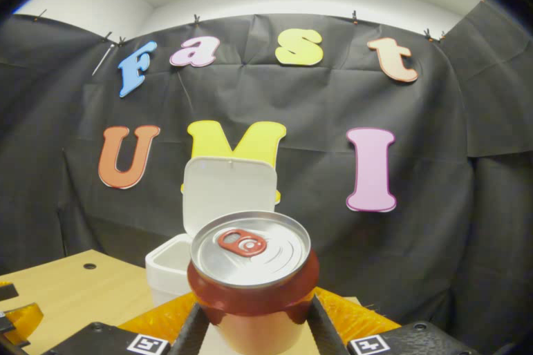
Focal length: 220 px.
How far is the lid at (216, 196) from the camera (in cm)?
45.0
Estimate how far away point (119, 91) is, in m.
0.773
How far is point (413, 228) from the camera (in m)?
0.587
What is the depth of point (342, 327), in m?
0.083
